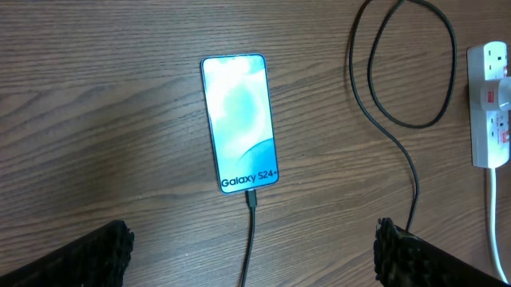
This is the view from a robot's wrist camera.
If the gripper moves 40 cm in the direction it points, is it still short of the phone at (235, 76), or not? Nope
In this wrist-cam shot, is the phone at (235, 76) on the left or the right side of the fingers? Left
